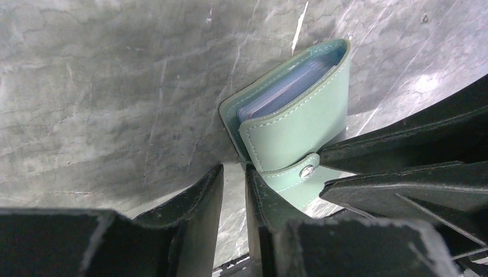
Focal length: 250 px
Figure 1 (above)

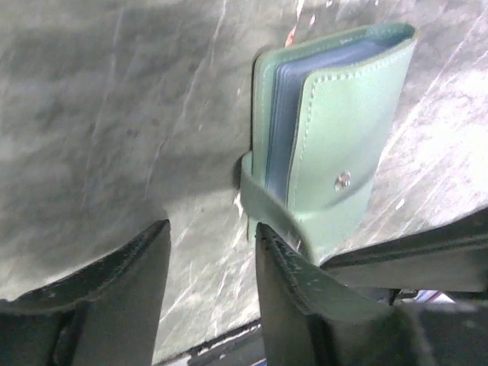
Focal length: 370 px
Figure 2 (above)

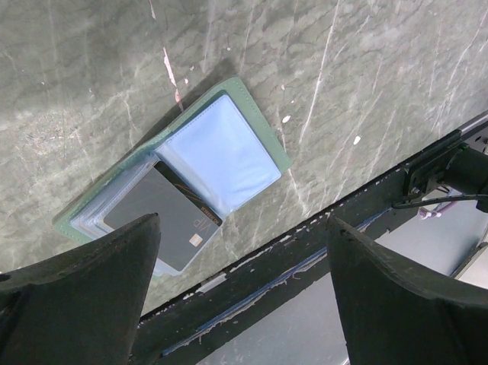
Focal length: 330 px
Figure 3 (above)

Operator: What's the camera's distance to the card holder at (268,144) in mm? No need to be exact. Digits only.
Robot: 262
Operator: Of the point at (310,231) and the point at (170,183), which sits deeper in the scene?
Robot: point at (310,231)
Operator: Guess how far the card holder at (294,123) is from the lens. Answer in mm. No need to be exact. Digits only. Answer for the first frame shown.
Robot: 123
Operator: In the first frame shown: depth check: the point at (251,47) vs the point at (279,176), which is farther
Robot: point at (279,176)
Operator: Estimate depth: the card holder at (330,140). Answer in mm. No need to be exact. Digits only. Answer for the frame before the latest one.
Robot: 138
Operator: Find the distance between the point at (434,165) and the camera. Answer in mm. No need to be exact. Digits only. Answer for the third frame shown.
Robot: 448
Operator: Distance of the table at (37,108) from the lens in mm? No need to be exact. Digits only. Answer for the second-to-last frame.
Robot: 99
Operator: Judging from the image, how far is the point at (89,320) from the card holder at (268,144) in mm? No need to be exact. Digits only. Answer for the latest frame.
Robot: 195
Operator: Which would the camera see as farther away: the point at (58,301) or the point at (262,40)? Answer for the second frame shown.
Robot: point at (262,40)
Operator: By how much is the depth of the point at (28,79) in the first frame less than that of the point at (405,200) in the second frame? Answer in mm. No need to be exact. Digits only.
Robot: 226
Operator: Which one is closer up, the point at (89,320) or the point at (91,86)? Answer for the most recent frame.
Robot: point at (89,320)
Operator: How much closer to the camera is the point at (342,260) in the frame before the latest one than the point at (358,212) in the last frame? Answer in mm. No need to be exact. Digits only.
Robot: 296
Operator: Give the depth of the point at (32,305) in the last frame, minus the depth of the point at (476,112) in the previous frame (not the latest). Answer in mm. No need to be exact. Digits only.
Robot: -223
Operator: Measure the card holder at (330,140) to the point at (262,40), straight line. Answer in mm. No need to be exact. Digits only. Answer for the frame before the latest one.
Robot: 44
